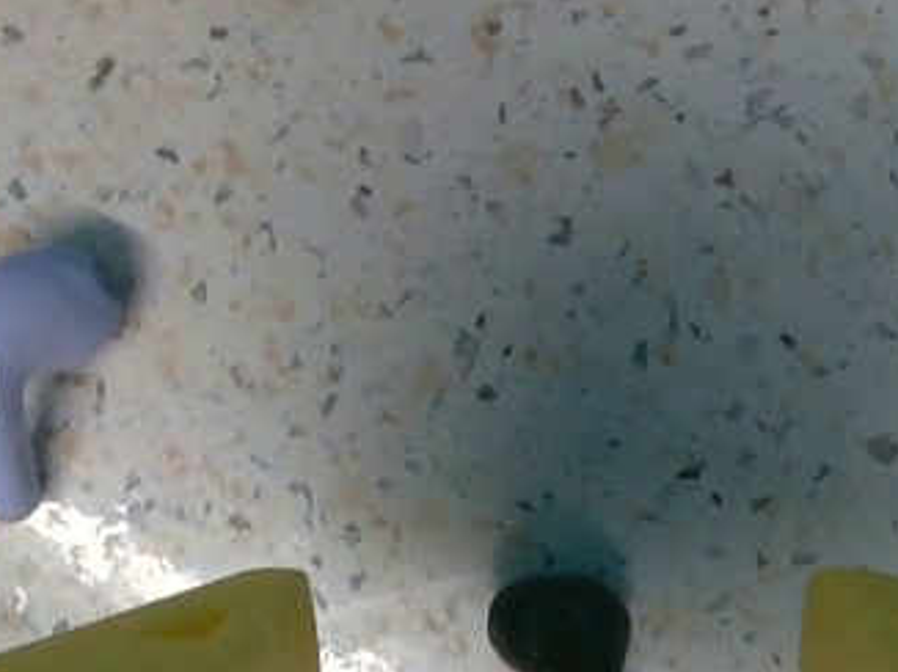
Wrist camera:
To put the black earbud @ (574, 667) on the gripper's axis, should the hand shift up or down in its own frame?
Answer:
Shift down.
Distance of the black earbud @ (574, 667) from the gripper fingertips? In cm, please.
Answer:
It measures 3.5 cm.
